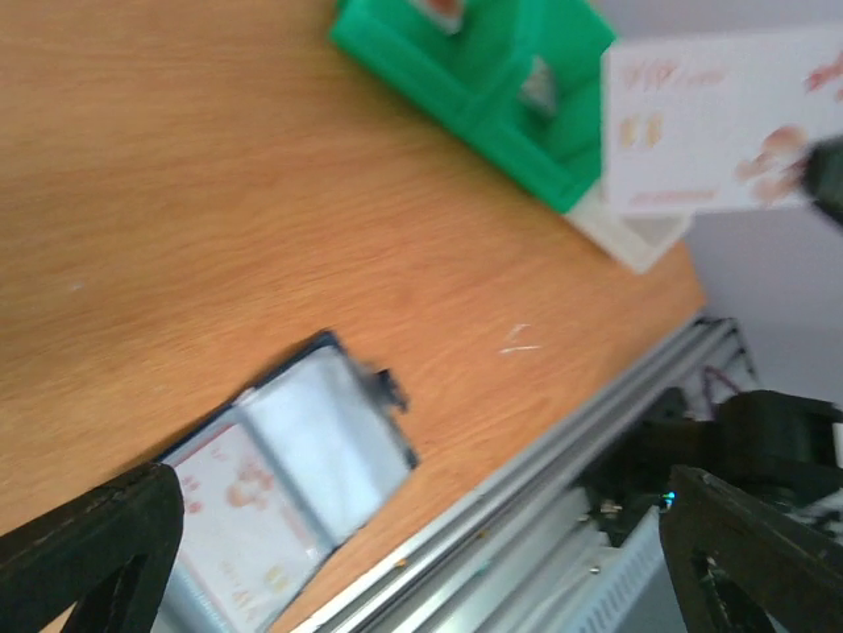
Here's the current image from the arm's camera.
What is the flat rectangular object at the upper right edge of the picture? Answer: A VIP card
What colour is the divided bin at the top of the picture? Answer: The divided bin is green.
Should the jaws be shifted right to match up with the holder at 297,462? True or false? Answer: False
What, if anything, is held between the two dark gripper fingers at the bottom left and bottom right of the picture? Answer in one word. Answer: Nothing
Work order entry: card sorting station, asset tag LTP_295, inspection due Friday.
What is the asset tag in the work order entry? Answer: LTP_295
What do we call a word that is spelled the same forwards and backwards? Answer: A word spelled the same forwards and backwards is called a palindrome.
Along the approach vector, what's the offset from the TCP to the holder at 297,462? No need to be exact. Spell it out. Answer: One hundred thirty-nine millimetres
